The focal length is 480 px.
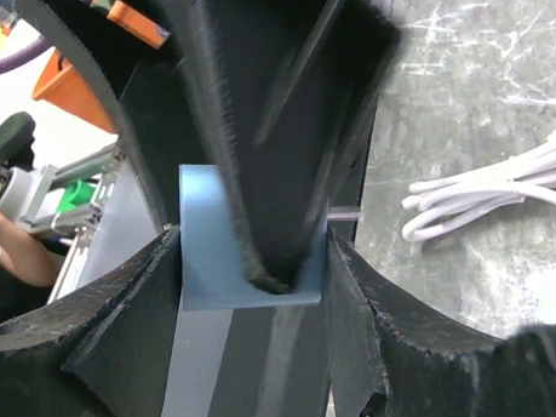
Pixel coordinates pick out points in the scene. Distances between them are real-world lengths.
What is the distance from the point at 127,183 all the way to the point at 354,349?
721 mm

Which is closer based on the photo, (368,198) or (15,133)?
(368,198)

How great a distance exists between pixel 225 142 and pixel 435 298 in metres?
0.254

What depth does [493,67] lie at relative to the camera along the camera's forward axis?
0.376 meters

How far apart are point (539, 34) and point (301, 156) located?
325 millimetres

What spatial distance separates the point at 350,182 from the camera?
1.403 feet

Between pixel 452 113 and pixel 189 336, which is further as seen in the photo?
pixel 189 336

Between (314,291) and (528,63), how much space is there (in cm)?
31.2

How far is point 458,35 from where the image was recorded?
41.7 centimetres

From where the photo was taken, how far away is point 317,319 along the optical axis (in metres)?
0.383

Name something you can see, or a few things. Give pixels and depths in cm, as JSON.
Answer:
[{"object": "thin metal prong", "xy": [345, 216], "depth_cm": 39.4}, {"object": "block", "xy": [211, 256], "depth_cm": 13.2}]

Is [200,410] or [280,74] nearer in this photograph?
[280,74]

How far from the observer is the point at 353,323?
0.294ft

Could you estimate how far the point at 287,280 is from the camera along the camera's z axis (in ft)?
0.406

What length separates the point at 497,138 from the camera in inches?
13.68

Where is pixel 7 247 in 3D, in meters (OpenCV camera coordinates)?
(-0.501, 0.073, 0.873)

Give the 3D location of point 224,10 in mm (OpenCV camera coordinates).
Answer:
(-14, -51, 119)

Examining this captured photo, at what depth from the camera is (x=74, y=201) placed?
845 mm
